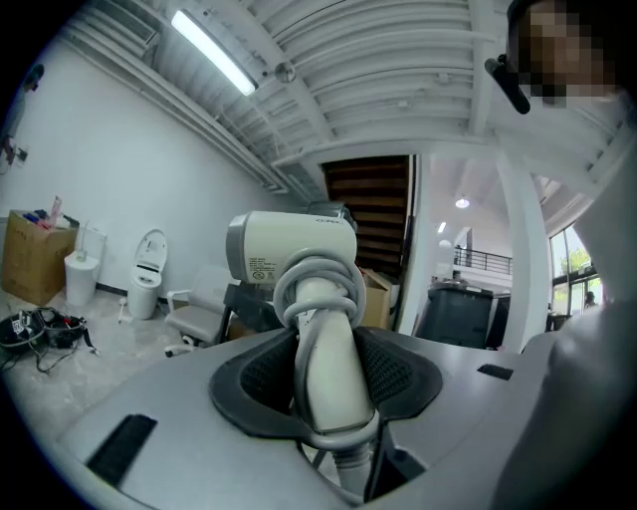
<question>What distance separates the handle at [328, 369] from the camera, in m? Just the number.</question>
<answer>0.080</answer>
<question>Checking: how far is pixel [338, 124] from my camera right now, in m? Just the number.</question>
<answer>1.489</answer>
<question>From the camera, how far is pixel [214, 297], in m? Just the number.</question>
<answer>1.260</answer>
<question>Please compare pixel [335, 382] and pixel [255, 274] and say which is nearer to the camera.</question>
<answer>pixel [335, 382]</answer>
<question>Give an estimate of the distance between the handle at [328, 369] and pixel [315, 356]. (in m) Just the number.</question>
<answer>0.013</answer>
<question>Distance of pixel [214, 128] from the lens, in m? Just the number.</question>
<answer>1.416</answer>
